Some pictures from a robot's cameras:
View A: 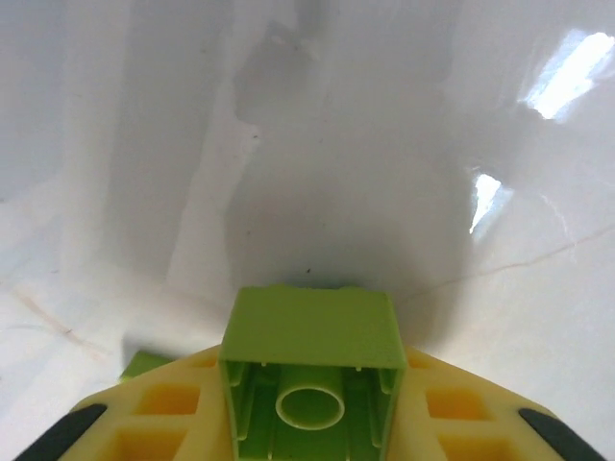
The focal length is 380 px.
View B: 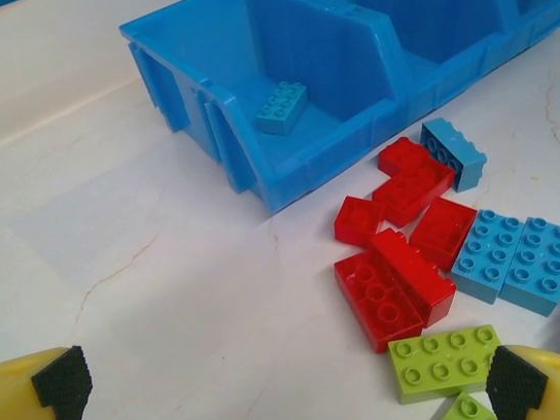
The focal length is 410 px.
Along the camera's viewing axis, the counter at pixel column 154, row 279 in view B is 32.3 centimeters out.
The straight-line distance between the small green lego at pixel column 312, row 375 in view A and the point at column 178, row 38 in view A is 6.9 centimeters.
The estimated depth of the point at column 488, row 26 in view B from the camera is 40.3 centimeters.
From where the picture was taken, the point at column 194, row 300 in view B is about 30.4 centimeters away.
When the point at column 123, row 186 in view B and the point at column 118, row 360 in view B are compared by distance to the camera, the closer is the point at column 118, row 360 in view B.
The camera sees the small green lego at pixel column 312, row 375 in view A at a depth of 7.6 centimeters.
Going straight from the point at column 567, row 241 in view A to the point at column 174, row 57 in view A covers 8.6 centimeters.
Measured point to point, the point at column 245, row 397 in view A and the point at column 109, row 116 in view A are 6.2 centimeters apart.
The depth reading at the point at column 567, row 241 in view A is 7.7 centimeters.
